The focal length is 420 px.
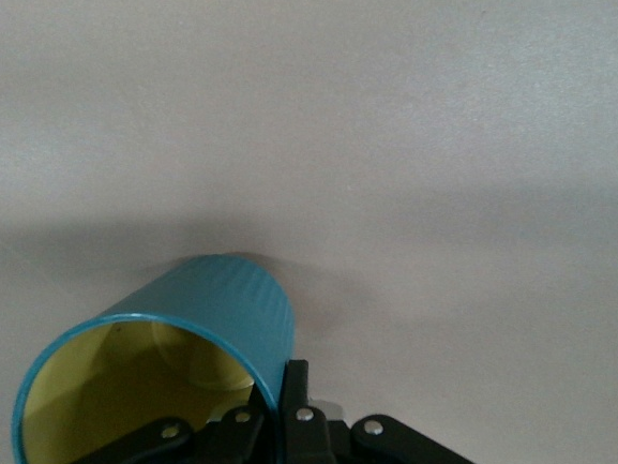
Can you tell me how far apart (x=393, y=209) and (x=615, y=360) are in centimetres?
14.6

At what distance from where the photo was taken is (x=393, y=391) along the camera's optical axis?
227mm

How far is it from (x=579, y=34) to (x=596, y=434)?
0.211 m

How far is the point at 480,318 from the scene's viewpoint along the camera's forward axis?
0.219 m

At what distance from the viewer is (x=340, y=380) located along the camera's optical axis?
227 mm

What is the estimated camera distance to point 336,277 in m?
0.218

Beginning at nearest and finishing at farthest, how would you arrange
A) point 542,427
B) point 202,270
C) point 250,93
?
point 202,270 < point 250,93 < point 542,427

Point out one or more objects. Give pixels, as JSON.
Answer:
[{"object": "cup", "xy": [196, 343]}]

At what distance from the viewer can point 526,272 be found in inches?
8.45

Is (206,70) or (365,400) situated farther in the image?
(365,400)

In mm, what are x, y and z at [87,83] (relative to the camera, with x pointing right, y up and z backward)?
(-110, 74, -204)

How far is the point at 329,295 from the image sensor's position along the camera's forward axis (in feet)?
0.720

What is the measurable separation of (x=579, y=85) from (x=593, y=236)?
76mm

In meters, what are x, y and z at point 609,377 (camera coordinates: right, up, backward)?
(0.163, -0.079, -0.221)

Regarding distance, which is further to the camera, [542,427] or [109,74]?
[542,427]

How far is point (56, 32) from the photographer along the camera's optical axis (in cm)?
20.0

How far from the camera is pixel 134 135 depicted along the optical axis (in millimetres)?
207

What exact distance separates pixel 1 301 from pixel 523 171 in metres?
0.283
